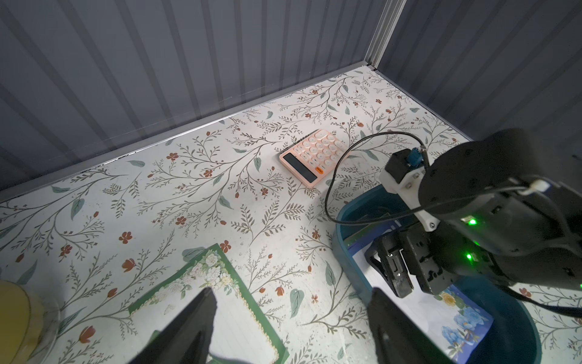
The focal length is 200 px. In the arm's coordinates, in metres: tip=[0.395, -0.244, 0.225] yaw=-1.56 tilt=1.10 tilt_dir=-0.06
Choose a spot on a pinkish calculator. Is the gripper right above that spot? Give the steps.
Pinkish calculator: pixel (310, 158)
Going straight down, the gripper lands at: (270, 324)
Gap right in the picture ≈ 0.063 m
Gap up in the picture ≈ 0.250 m
Picture right, in the arm's axes = (cos(yaw), sin(yaw)) = (cos(-1.56), sin(-1.56)) = (0.011, -1.000)
Picture up, in the arm's axes = (-sin(yaw), cos(yaw)) = (1.000, 0.011)
Move = gap right * picture right + gap up * picture up = 0.063 * (0.011, -1.000) + 0.250 * (1.000, 0.011) = (0.251, -0.060) m
Goal = tip + move = (0.395, -0.244) + (0.251, -0.060) = (0.646, -0.304) m
Length of the move = sqrt(0.251^2 + (-0.060)^2) = 0.258 m
Lined up (within 0.02 m)? 0.258 >= 0.02, so no
